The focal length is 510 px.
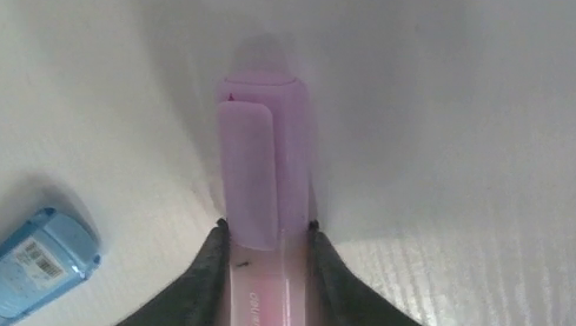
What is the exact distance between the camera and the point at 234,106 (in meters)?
0.131

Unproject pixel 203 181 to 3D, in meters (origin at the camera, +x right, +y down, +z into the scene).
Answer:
(-0.025, 0.006, 0.151)

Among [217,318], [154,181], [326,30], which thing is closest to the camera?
[217,318]

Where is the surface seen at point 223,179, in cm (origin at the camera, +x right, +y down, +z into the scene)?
(-1.8, 0.5, 14.0)

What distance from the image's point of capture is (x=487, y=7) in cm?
11.8

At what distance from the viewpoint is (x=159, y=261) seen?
0.167 metres

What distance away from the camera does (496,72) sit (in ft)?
0.405

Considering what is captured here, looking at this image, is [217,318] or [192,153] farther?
[192,153]

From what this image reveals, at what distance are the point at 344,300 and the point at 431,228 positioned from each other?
0.062 metres

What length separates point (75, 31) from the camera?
13.7 centimetres

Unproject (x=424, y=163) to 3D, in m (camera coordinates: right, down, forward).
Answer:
(0.036, 0.000, 0.137)

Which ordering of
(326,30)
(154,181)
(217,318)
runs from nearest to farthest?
(217,318) < (326,30) < (154,181)

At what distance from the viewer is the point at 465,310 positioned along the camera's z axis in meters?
0.154

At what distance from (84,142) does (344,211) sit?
3.17 inches

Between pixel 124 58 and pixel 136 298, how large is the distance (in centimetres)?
8.6

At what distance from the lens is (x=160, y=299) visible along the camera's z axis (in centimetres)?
9.2

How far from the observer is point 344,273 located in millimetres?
106

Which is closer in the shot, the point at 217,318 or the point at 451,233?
the point at 217,318

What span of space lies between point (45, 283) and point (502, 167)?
0.143 m

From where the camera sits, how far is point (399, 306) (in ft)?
0.519

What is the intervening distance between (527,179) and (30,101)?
0.465 feet

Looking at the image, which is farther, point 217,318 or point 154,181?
point 154,181

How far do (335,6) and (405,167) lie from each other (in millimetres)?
46
